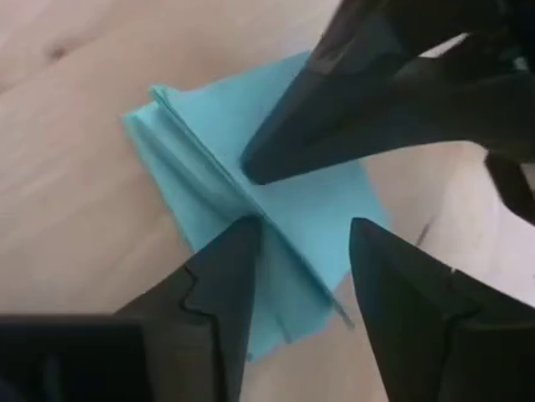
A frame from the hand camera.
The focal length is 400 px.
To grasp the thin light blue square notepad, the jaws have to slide left.
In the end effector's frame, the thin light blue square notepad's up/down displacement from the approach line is 30 mm up.
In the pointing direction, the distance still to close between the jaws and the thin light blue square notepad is 12 mm.
